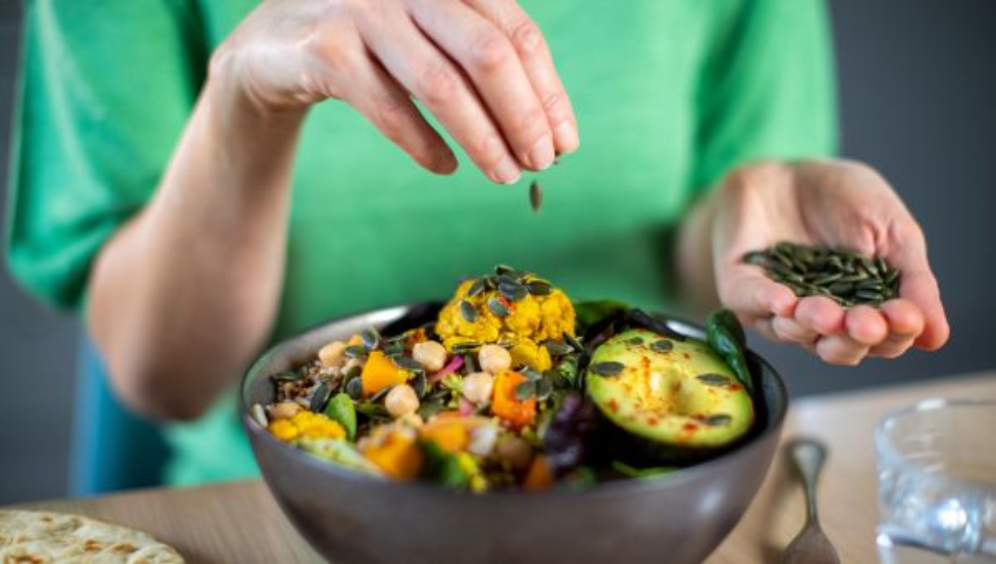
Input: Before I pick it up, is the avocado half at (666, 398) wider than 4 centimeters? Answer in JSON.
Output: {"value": true}
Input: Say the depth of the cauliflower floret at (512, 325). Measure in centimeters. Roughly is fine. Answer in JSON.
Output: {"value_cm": 55}
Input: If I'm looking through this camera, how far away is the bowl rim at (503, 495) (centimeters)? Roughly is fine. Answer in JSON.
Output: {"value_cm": 45}
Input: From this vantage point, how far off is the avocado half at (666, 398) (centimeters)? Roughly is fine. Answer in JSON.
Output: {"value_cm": 52}
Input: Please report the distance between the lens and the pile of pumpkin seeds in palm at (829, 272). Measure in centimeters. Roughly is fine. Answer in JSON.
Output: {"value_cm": 62}
